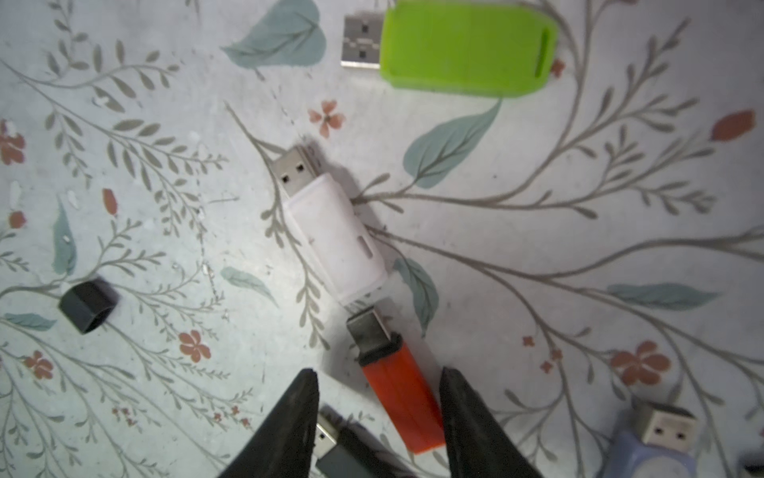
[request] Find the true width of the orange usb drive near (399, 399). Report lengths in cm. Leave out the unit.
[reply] 1.8
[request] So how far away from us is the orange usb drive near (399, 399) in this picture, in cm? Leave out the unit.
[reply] 9.3
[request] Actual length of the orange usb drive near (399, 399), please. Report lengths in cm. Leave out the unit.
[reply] 5.4
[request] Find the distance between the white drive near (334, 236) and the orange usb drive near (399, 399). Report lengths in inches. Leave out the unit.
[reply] 2.3
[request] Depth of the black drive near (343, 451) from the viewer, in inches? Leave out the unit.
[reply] 4.1
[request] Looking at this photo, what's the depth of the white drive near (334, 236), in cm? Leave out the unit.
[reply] 8.5
